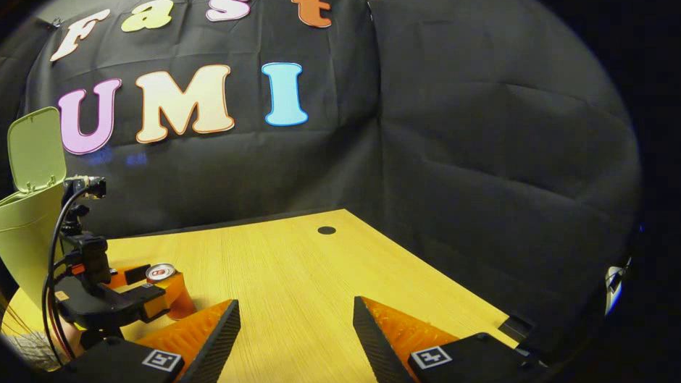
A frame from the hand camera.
Q1. Depth of point column 320, row 276 from the viewer, in millimeters?
A1. The z-distance from the camera to point column 320, row 276 is 461 millimetres.

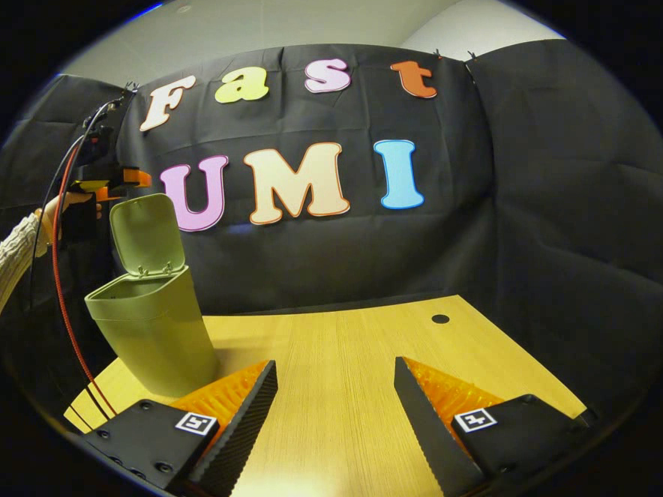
Q2. Depth of point column 296, row 88 from the viewer, in millimeters?
A2. The z-distance from the camera to point column 296, row 88 is 771 millimetres.

